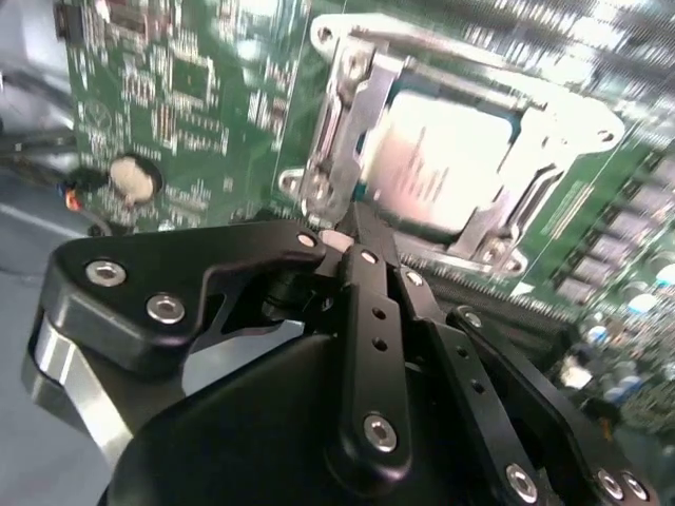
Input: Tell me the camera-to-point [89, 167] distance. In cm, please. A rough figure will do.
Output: 19 cm.
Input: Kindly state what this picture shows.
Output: The picture shows a black robotic hand with jointed fingers positioned in front of a green circuit board with a processor in a metal frame.
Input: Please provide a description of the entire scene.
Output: A black robotic hand with silver screws occupies the lower part of the view, with its fingers reaching toward a green circuit board. The board carries a processor held in a metal frame, a round battery, and many small electronic components. A grey surface and some dark cables are visible at the left.
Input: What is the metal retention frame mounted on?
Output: The metal retention frame is mounted on a green circuit board.
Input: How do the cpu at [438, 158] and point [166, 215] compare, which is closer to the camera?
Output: The cpu at [438, 158].
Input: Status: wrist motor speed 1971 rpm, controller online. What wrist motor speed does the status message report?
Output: The status message reports a wrist motor speed of 1971 rpm.
